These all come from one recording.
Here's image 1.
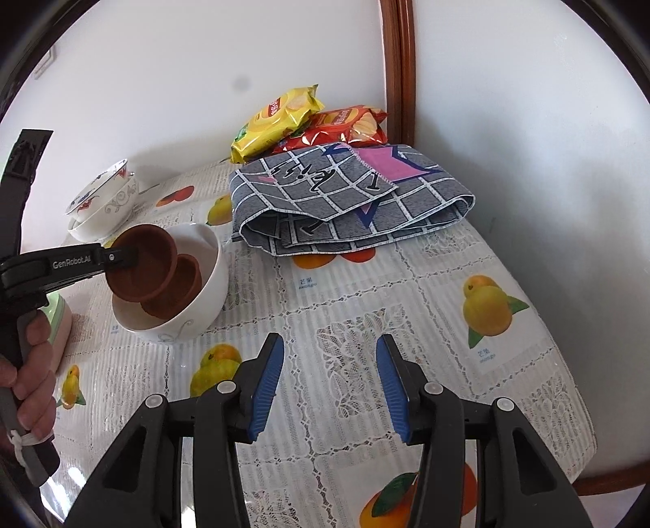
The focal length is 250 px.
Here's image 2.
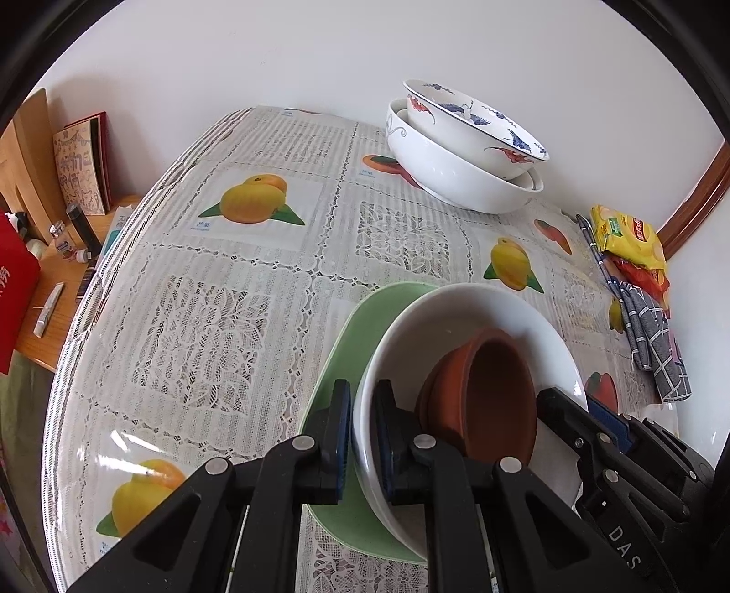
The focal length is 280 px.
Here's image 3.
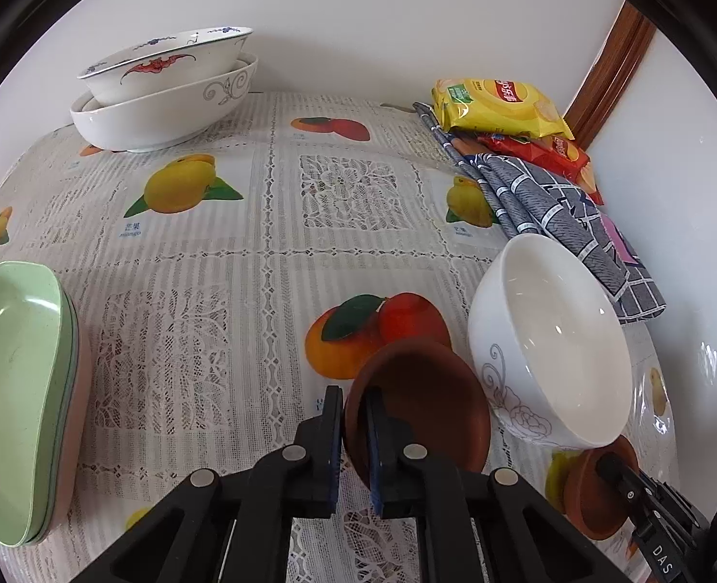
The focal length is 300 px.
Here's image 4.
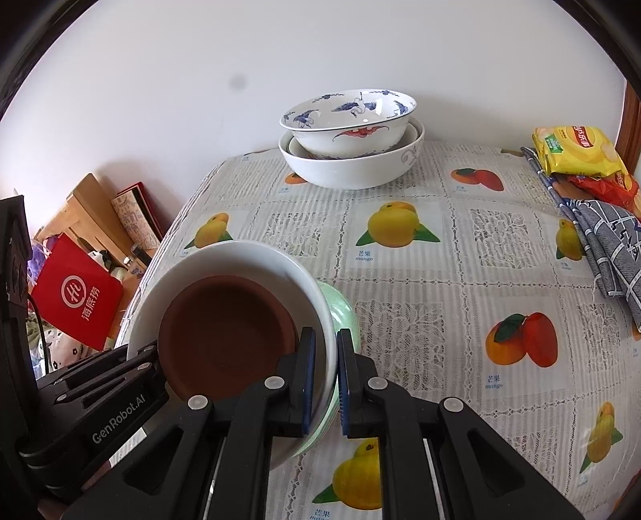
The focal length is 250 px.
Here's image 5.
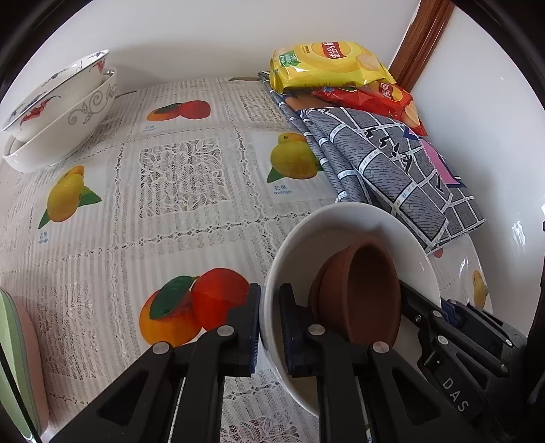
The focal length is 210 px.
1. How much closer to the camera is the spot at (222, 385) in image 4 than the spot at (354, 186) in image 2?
5.5 inches
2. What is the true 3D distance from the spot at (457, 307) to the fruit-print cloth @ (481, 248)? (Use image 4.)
3.2 inches
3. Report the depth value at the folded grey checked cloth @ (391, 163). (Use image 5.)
5.9 inches
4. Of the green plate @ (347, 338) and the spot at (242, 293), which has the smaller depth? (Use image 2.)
the green plate @ (347, 338)
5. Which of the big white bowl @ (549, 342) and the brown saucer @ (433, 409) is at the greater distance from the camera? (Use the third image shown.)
the big white bowl
